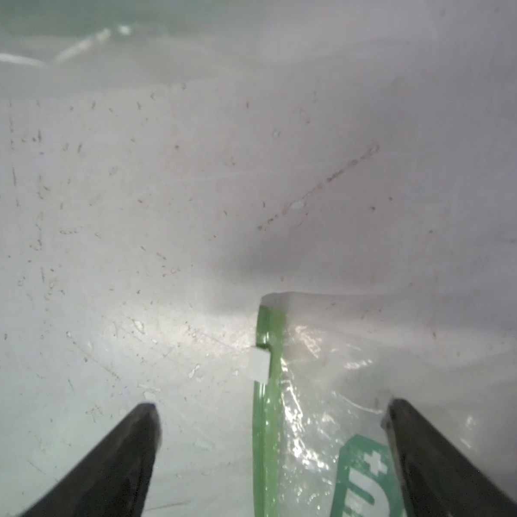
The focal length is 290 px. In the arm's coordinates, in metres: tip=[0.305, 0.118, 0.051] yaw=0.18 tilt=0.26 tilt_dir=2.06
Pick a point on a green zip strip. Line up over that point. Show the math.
Green zip strip: at (272, 318)
Where the gripper would land: (277, 353)
Offset right in the picture: about -0.003 m
Offset up in the picture: about 0.016 m
Picture right, in the arm's axes = (cos(yaw), sin(yaw)) = (cos(0.18), sin(0.18)) = (0.984, 0.179)
Picture up, in the arm's axes = (-sin(yaw), cos(yaw)) = (-0.179, 0.984)
Move = offset right * picture right + offset up * picture up = -0.003 * (0.984, 0.179) + 0.016 * (-0.179, 0.984) = (-0.006, 0.015) m
New position = tip + move = (0.305, 0.118) + (-0.006, 0.015) = (0.299, 0.133) m
Distance to move = sqrt((-0.006)^2 + 0.015^2) = 0.016 m
Lined up to begin with (within 0.02 m)? 0.016 < 0.02, so yes
